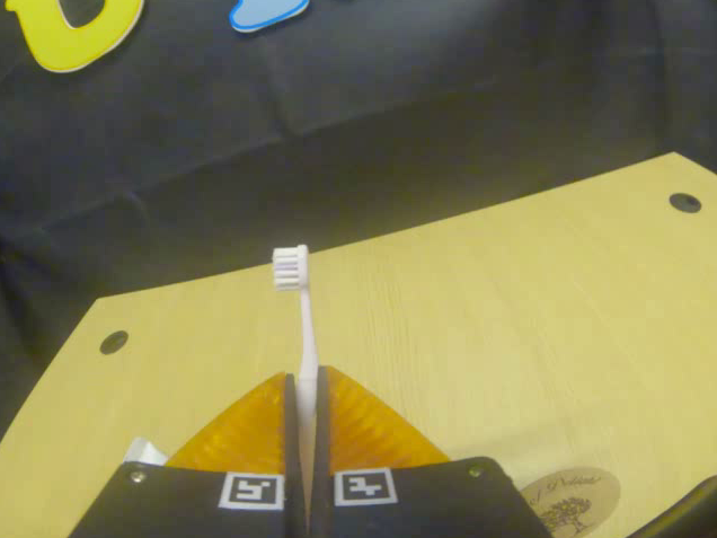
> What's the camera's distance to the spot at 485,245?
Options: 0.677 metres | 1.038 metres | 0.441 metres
0.441 metres
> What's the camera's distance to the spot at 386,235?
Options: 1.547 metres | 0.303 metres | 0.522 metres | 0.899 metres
0.522 metres
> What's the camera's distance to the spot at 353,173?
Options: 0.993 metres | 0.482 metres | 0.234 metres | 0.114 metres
0.482 metres
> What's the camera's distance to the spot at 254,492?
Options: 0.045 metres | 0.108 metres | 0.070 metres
0.070 metres
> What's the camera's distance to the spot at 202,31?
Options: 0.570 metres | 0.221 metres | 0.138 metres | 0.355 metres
0.355 metres
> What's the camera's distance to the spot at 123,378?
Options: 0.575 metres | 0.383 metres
0.383 metres
